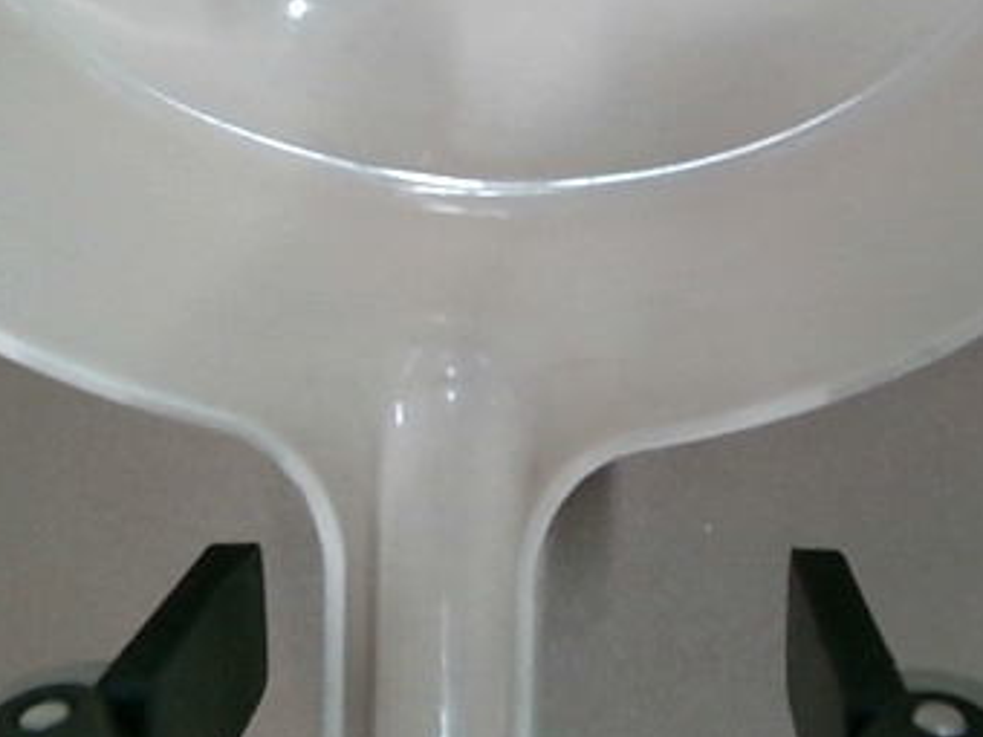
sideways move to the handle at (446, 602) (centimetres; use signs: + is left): +1.1
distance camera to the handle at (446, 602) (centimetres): 16.4
